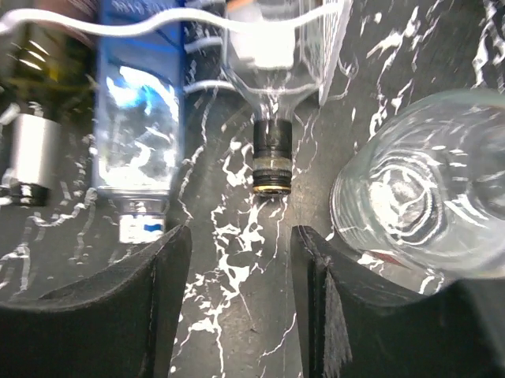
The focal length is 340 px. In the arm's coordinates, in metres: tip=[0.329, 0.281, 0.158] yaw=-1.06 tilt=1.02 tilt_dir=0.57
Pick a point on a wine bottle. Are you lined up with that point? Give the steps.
Wine bottle: at (48, 80)
Where the gripper would land if lowered vertically: (263, 237)
Error right in the image ≈ -0.162 m
Error up in the image ≈ 0.120 m
Image right, in the arm's axes = (cos(yaw), sin(yaw)) = (cos(-1.06), sin(-1.06)) = (0.489, -0.872)
Image up, in the arm's axes = (-sin(yaw), cos(yaw)) = (0.872, 0.489)
Move = error right × image right + error up × image up = -0.162 × (0.489, -0.872) + 0.120 × (0.872, 0.489) = (0.025, 0.200) m
Target = tip + move = (0.329, 0.281) + (0.025, 0.200) = (0.354, 0.481) m
Distance to move = √(0.025² + 0.200²) = 0.202 m
Lined up (within 0.02 m)? 0.202 ≥ 0.02, so no
